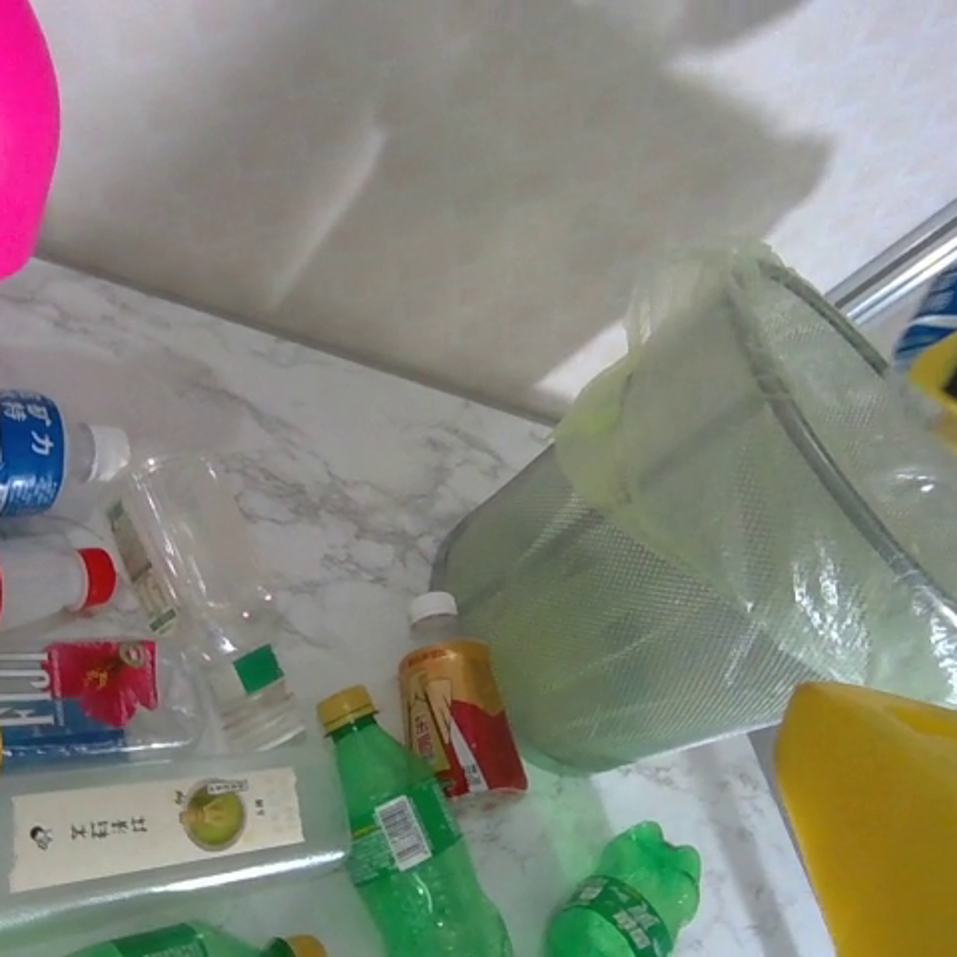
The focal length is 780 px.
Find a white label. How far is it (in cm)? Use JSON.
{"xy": [116, 828], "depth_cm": 30.5}
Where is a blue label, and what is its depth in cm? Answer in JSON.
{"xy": [14, 429], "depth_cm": 36.7}
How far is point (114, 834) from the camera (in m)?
0.303
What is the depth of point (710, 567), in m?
0.371
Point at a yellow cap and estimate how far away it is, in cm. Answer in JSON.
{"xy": [347, 706], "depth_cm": 42.1}
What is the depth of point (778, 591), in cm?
34.9
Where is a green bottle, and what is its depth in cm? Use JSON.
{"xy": [413, 876], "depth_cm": 37.6}
